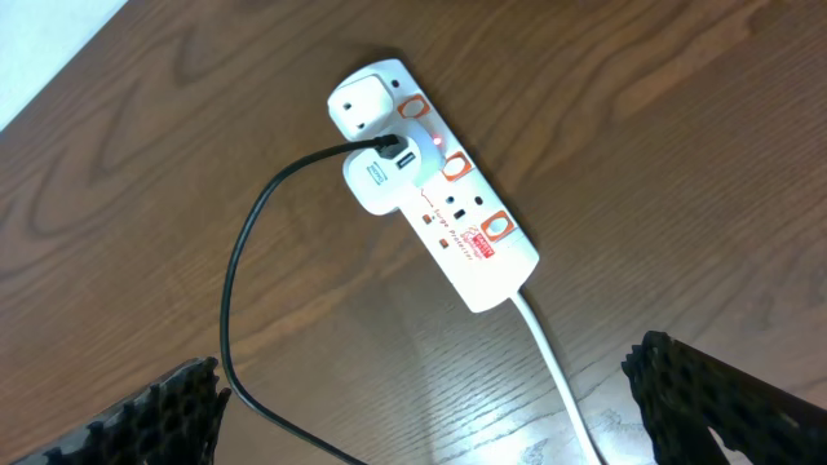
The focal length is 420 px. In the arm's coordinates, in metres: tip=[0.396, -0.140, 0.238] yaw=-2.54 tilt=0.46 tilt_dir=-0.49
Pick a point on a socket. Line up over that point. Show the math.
Socket: at (451, 200)
Going straight down, the gripper lands at: (478, 271)
Gap right in the image ≈ -0.020 m
Gap up in the image ≈ 0.052 m
Image right, in the arm's axes = (cos(yaw), sin(yaw)) = (cos(-2.54), sin(-2.54)) = (-0.824, -0.566)
Image up, in the arm's axes = (-sin(yaw), cos(yaw)) = (0.566, -0.824)
Move = gap right × image right + gap up × image up = -0.020 × (-0.824, -0.566) + 0.052 × (0.566, -0.824) = (0.046, -0.032) m
Target = tip + move = (0.396, -0.140) + (0.046, -0.032) = (0.442, -0.172) m
Length of the move = √(0.046² + (-0.032)²) = 0.056 m
Lined up before moving (within 0.02 m)? 0.056 ≥ 0.02, so no
